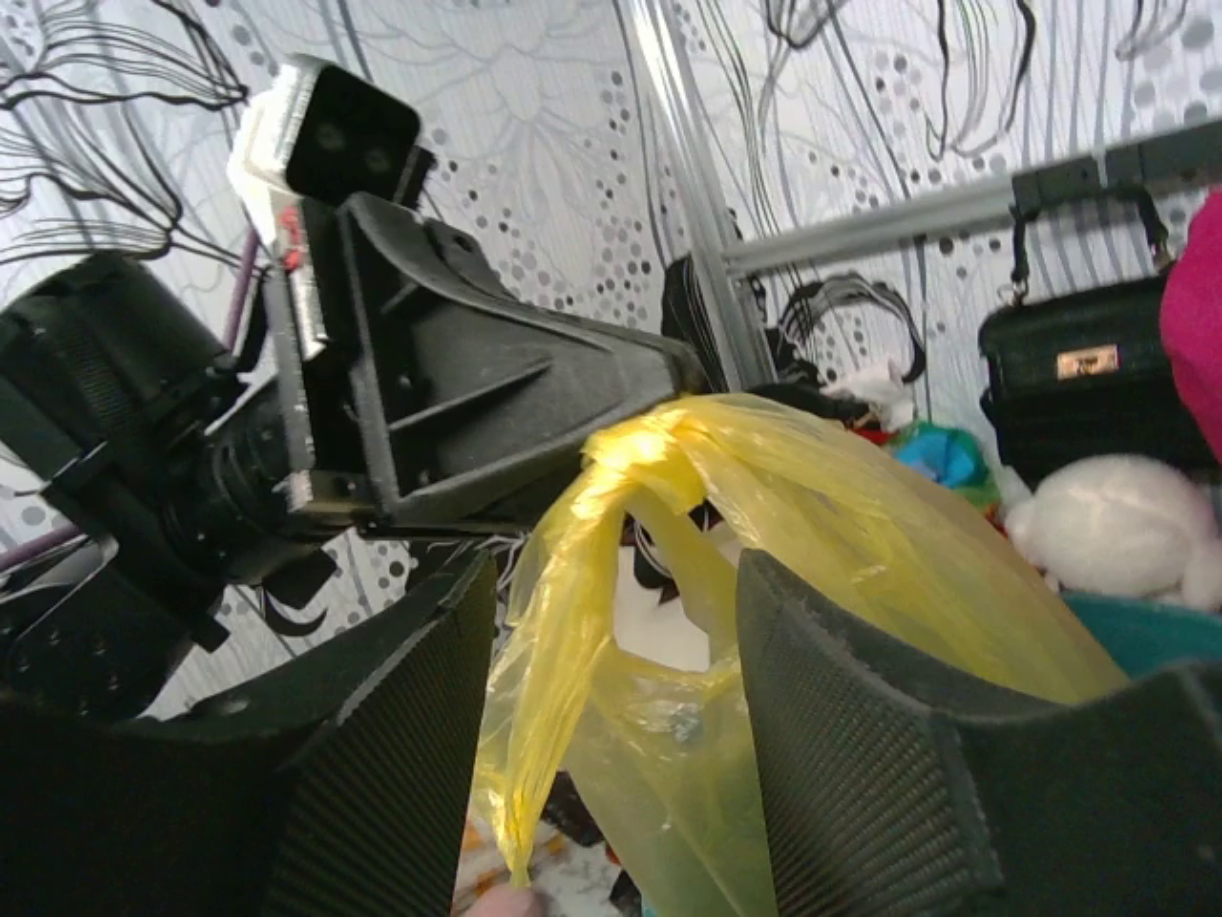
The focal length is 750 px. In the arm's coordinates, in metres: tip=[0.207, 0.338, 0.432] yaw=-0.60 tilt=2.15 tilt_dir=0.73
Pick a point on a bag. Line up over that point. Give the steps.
Bag: pixel (652, 740)
Spot straight below the gripper: (684, 741)
Offset right in the picture ≈ -0.007 m
Offset up in the picture ≈ 0.001 m
Picture right, in the arm's axes = (cos(yaw), sin(yaw)) = (cos(-0.60), sin(-0.60)) = (0.825, -0.565)
Picture up, in the arm's axes = (-sin(yaw), cos(yaw)) = (0.565, 0.825)
Move = offset right · picture right + offset up · picture up = -0.007 · (0.825, -0.565) + 0.001 · (0.565, 0.825) = (-0.005, 0.005) m
Goal = tip + move = (0.207, 0.338) + (-0.005, 0.005) = (0.202, 0.343) m
Length of the move = √((-0.005)² + 0.005²) = 0.007 m
Already lined up (within 0.02 m)? 0.007 < 0.02, so yes
